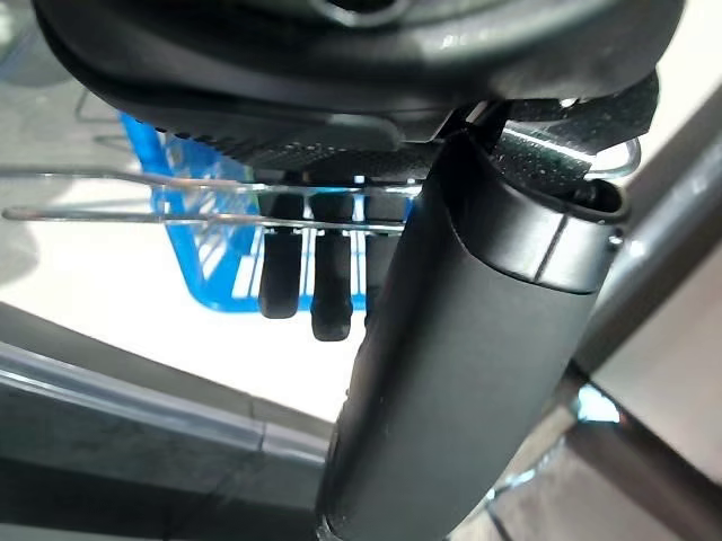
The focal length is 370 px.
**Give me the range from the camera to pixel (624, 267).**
about 80.2 centimeters

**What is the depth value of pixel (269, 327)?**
about 71.7 centimeters

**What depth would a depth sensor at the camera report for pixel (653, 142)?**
about 86.8 centimeters

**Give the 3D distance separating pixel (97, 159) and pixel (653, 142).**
about 111.7 centimeters

